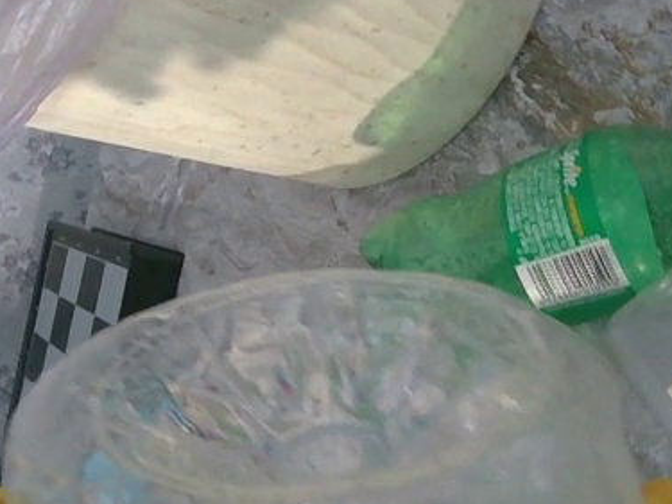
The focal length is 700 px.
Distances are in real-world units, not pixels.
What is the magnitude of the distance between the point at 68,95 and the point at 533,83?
0.19 meters

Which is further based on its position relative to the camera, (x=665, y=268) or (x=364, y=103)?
(x=364, y=103)

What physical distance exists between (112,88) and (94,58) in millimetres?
21

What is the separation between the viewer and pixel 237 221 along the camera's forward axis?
463mm

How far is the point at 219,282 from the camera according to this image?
0.47 m

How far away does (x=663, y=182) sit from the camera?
0.21 m

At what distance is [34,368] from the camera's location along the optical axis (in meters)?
0.59

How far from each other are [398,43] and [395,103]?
1.19 inches

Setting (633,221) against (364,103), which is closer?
(633,221)

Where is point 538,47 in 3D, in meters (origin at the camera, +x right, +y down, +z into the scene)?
(0.088, -0.089, 0.305)

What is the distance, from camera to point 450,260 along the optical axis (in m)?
0.25

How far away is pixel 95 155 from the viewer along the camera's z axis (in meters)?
0.68

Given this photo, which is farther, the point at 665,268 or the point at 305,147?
the point at 305,147

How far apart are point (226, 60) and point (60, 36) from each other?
6.0cm

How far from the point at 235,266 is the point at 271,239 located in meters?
0.04

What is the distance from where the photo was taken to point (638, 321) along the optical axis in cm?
19.4

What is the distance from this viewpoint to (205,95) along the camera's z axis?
0.843ft

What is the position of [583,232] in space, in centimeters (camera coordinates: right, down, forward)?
(7.5, -0.6, 21.3)

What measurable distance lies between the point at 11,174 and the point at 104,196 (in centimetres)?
10.4

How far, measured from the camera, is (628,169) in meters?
0.21

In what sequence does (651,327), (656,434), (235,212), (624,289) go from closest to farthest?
1. (651,327)
2. (624,289)
3. (656,434)
4. (235,212)

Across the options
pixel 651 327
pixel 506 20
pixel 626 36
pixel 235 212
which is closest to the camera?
pixel 651 327

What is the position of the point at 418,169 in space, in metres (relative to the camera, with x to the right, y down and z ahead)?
(0.041, -0.041, 0.346)
